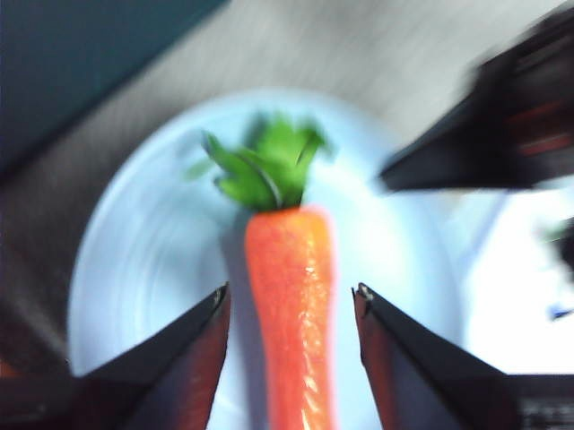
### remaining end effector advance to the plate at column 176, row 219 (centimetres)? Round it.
10

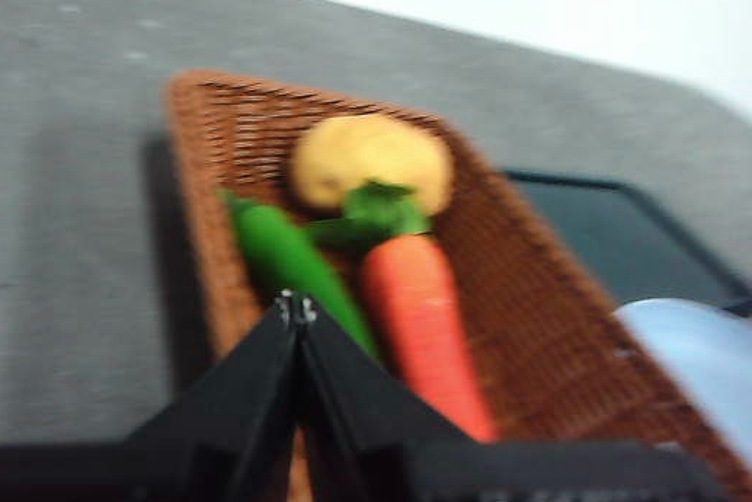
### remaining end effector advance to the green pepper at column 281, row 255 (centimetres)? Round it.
15

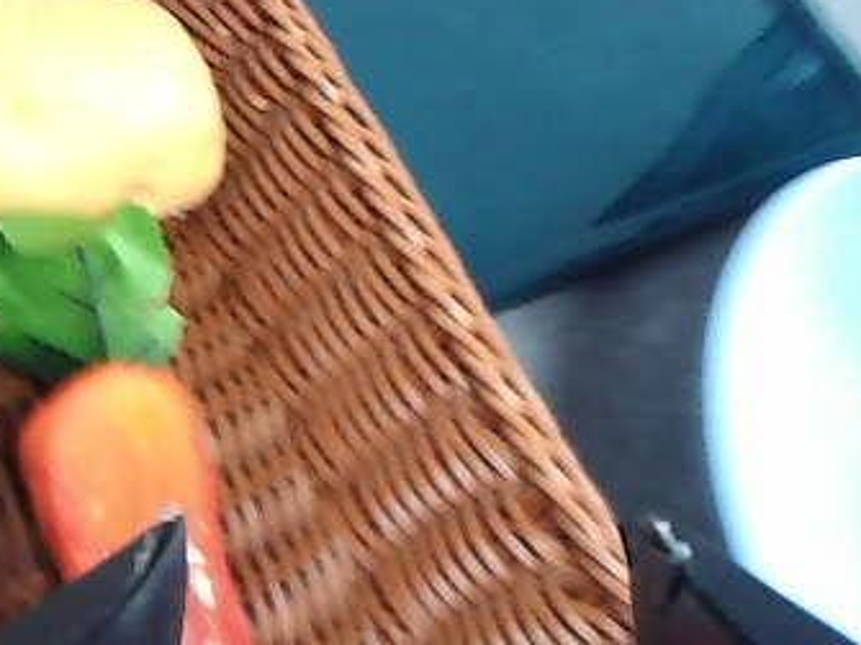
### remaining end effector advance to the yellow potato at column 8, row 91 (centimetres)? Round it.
13

